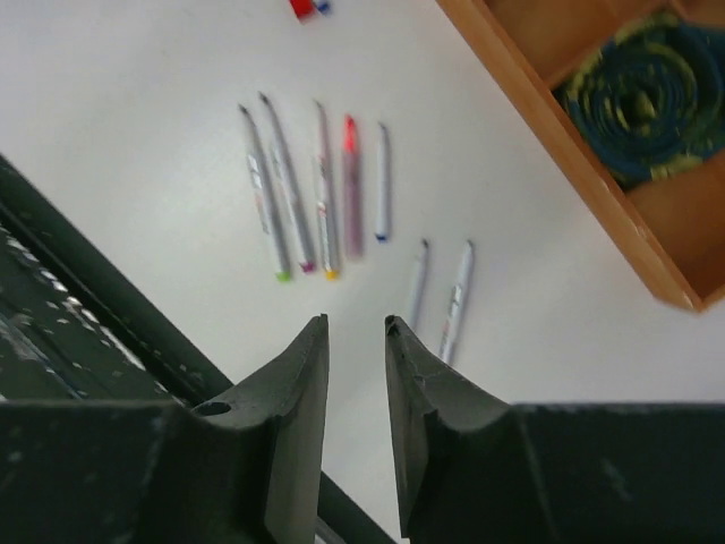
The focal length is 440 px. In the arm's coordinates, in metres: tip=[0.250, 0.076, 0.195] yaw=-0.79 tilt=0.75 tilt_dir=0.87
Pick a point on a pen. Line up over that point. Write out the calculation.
Pen: at (255, 158)
Where the gripper would land: (378, 260)
Offset right in the picture ≈ -0.091 m
Offset up in the picture ≈ 0.076 m
Picture right, in the arm's axes = (cos(yaw), sin(yaw)) = (cos(-0.79), sin(-0.79)) = (0.704, -0.710)
Picture up, in the arm's axes = (-sin(yaw), cos(yaw)) = (0.710, 0.704)
Move = offset right * picture right + offset up * picture up = -0.091 * (0.704, -0.710) + 0.076 * (0.710, 0.704) = (-0.010, 0.118) m
Goal = tip + move = (0.250, 0.076) + (-0.010, 0.118) = (0.240, 0.194) m
Length of the move = sqrt((-0.010)^2 + 0.118^2) = 0.118 m
Lined up before moving (within 0.02 m)? 0.118 >= 0.02, so no
